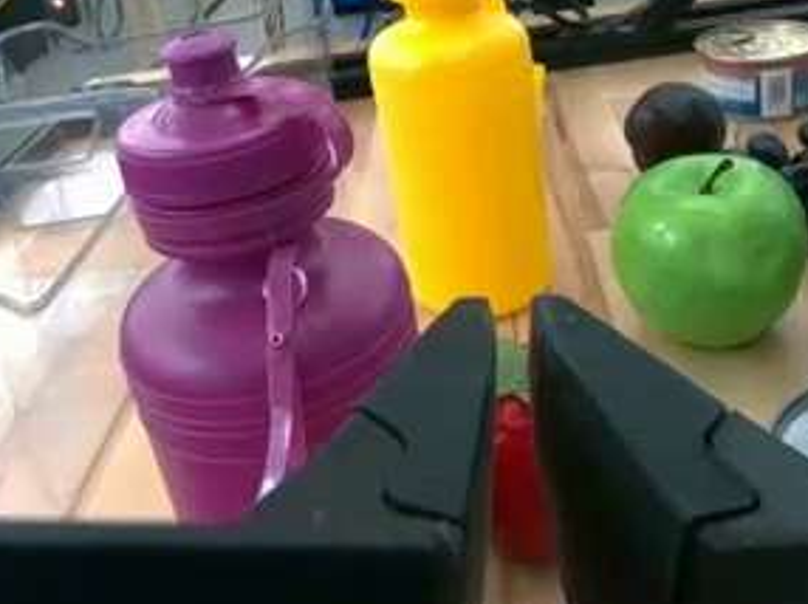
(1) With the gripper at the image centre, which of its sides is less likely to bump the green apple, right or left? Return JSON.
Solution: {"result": "left"}
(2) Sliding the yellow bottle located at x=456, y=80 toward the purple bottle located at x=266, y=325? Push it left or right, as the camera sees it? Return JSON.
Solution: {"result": "left"}
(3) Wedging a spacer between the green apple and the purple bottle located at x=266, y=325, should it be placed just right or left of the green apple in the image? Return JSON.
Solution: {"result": "left"}
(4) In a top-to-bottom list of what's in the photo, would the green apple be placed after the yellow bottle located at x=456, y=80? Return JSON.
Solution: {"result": "yes"}
